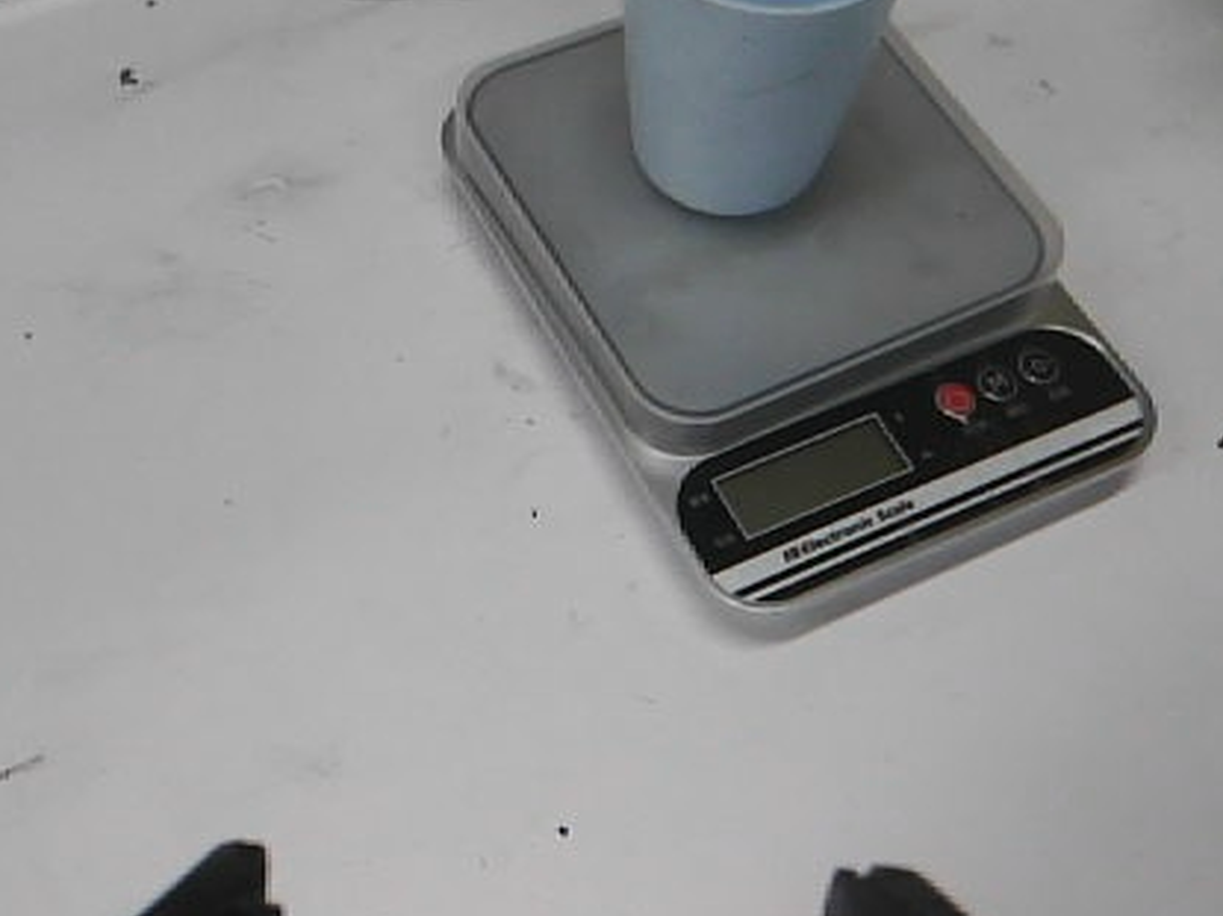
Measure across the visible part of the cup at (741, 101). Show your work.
Real span ≈ 6.0 cm
Edges: (629, 101), (853, 101)
Apparent span = 853 − 629 = 224 px
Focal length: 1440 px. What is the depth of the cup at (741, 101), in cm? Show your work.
Distance from the camera = focal length × real span ÷ apparent span = 1440 × 6.0 ÷ 224 = 38.6 cm
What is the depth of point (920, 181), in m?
0.431
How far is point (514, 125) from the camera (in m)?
0.433
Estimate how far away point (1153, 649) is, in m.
0.404
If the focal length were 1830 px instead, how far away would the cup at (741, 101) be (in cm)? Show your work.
Distance from the camera = focal length × real span ÷ apparent span = 1830 × 6.0 ÷ 224 = 49.0 cm
